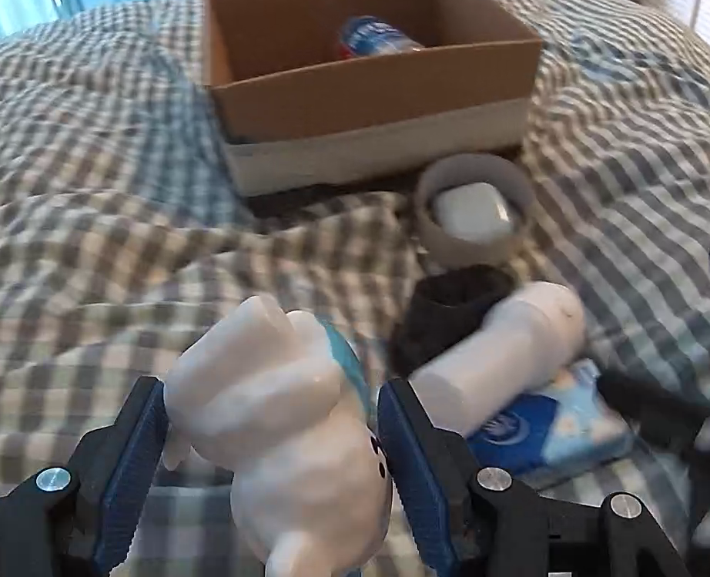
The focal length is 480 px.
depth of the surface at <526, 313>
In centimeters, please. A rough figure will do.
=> 20 cm
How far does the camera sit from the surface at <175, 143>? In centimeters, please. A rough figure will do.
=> 34 cm
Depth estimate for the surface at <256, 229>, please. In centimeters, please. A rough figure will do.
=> 30 cm
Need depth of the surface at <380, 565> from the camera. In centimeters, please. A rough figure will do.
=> 14 cm
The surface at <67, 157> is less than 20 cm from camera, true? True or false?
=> False
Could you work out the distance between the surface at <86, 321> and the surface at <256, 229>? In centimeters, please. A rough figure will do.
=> 15 cm
